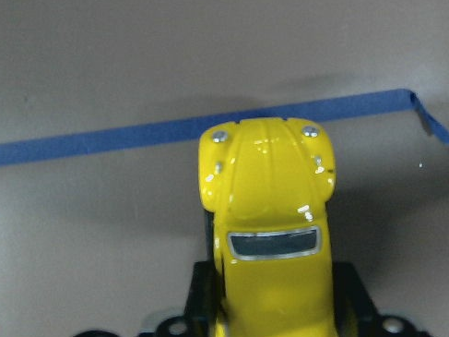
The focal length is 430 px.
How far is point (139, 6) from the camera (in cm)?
19.0
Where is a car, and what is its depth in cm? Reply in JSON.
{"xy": [267, 174], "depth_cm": 14.0}
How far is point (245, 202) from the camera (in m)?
0.14
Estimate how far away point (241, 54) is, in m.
0.19
